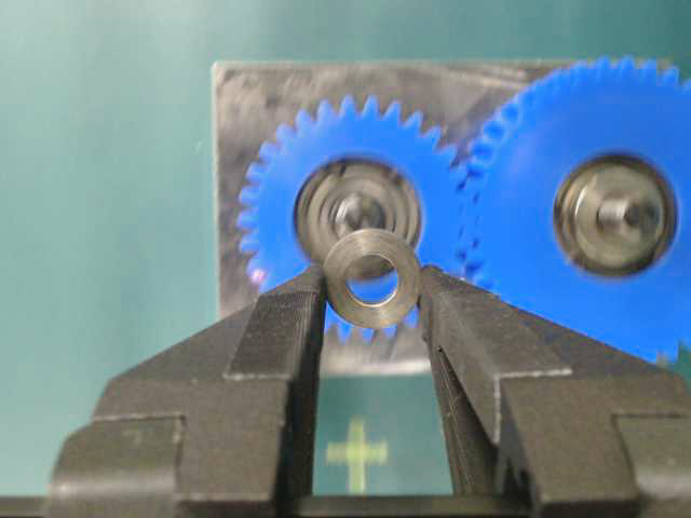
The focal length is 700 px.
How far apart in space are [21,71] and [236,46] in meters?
0.07

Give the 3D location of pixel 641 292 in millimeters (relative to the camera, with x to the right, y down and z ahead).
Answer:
(81, 6, 189)

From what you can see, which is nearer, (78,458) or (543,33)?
(78,458)

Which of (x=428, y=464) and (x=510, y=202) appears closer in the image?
(x=510, y=202)

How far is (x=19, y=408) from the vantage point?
249 millimetres

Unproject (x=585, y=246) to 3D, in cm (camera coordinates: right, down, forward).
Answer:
(6.5, -0.6, 18.7)

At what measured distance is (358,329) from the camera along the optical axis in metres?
0.23

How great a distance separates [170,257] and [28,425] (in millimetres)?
79

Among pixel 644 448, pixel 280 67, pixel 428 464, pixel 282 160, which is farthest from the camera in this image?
pixel 428 464

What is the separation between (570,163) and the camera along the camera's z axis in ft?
0.61

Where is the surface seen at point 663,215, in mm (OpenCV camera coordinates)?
(86, -14, 187)

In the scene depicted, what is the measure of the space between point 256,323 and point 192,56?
0.519 ft

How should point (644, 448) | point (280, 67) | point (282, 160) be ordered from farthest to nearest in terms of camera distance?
point (280, 67) > point (282, 160) > point (644, 448)

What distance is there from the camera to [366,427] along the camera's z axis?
254 millimetres

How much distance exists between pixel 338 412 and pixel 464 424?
0.438 feet

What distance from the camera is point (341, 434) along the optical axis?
0.25 metres

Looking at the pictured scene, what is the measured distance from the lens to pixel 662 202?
0.19 meters

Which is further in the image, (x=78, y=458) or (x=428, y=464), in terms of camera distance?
(x=428, y=464)

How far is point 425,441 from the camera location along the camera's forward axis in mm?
255

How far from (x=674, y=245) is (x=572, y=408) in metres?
0.12

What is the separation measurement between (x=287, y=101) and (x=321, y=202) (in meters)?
0.05

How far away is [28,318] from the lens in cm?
24.7

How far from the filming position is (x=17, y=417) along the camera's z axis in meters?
0.25
